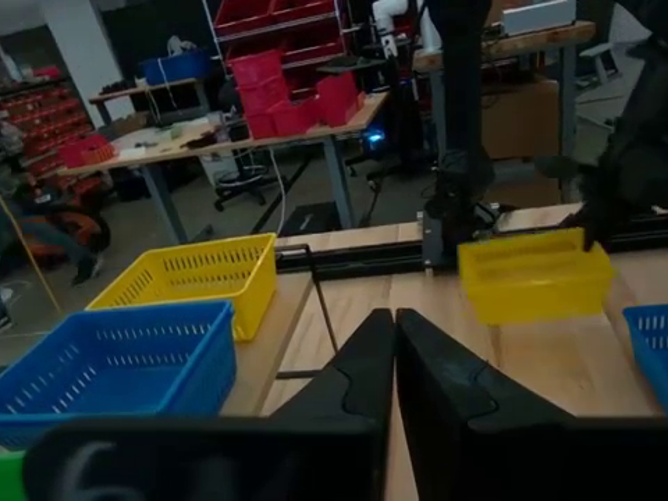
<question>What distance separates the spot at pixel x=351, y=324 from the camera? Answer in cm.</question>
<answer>64.3 cm</answer>
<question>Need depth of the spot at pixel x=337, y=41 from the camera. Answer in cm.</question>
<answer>444.9 cm</answer>
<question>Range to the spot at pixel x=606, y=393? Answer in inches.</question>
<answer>17.5 in</answer>
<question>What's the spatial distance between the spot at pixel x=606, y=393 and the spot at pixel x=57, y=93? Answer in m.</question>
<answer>5.104 m</answer>
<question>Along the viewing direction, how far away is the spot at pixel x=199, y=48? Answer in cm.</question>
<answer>455.6 cm</answer>
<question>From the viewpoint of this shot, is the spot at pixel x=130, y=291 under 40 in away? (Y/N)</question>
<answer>Y</answer>
